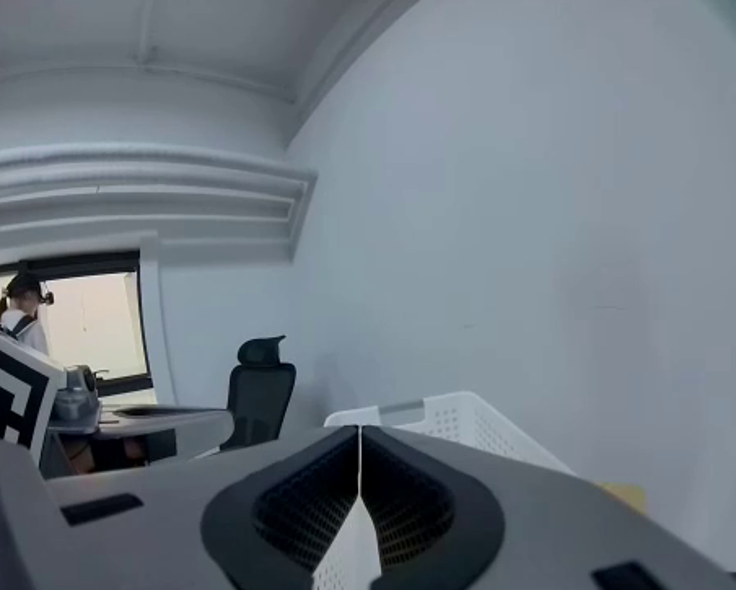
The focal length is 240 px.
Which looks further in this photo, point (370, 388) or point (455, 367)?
point (370, 388)

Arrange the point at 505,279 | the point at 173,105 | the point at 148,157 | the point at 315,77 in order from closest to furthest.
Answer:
the point at 505,279, the point at 148,157, the point at 173,105, the point at 315,77

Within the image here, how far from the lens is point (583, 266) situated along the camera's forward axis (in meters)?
0.565

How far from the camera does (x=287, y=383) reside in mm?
1094

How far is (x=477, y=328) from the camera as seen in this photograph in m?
0.818

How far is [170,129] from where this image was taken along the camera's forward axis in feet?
4.147

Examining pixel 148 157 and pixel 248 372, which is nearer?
pixel 148 157

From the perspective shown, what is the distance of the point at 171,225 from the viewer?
1316 mm

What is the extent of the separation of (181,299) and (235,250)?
1.604 ft

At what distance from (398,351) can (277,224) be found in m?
1.350

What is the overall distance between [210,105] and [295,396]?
2444 millimetres

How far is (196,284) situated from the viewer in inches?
54.99

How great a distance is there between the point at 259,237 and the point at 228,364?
925 millimetres

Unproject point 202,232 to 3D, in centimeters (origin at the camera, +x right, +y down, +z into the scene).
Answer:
(-110.8, -42.8, 144.4)

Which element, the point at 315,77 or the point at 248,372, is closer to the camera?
the point at 248,372

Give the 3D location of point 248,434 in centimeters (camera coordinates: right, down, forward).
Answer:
(-62.3, 72.8, 110.4)

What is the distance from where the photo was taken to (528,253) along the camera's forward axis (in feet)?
2.233

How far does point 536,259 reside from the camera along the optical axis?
664 mm

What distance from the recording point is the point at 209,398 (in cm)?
135.0

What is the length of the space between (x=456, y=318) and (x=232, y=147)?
192.3 centimetres

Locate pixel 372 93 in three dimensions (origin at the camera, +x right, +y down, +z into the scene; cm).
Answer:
(2.8, -106.0, 109.4)

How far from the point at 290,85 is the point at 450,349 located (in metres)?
2.586

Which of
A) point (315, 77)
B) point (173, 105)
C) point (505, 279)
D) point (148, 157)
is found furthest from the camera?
point (315, 77)
